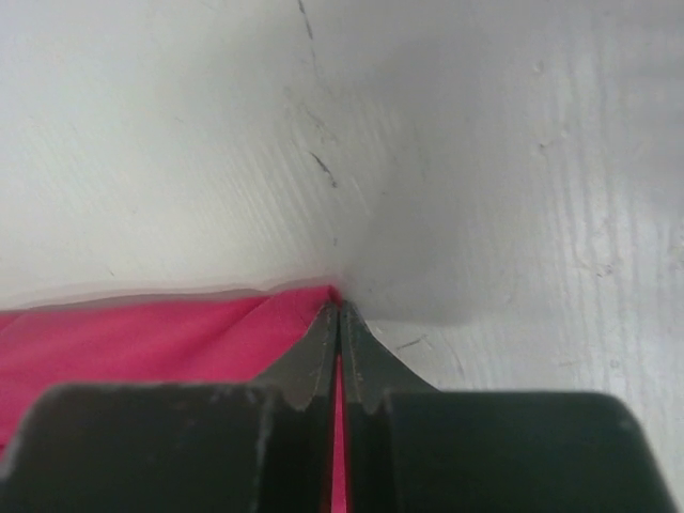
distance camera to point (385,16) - 4.0 inches
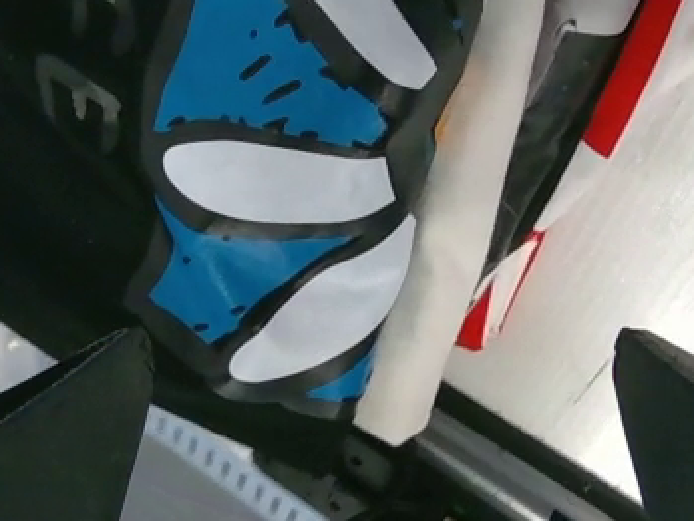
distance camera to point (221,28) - 7.3 inches
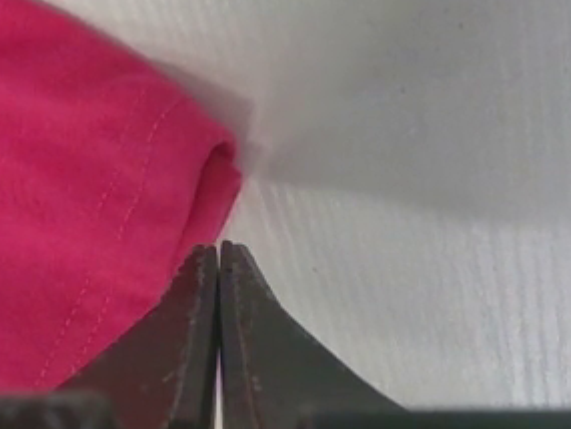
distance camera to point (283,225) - 6.7 inches
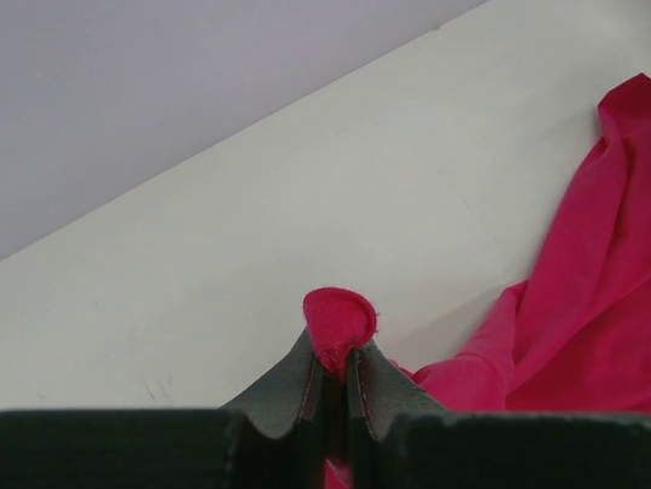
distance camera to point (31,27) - 14.7 inches
